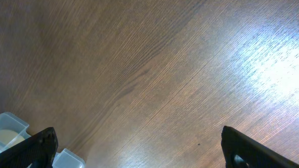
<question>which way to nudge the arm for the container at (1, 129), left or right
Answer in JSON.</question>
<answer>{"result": "left"}</answer>
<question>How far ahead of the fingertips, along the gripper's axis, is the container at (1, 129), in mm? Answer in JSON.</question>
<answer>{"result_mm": 221}</answer>
